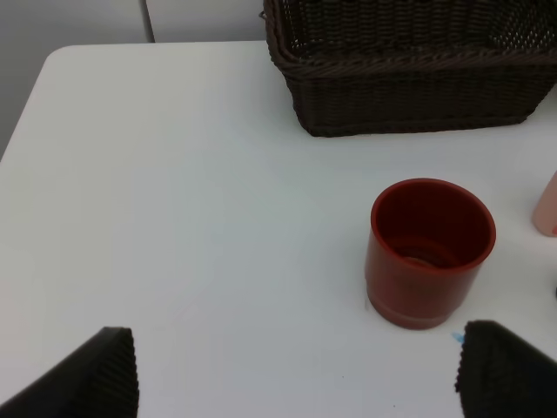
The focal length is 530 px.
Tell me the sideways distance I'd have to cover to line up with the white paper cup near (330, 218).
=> Not visible
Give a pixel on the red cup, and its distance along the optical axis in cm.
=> (432, 252), 44.3cm
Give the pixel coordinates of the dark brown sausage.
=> Not in the image
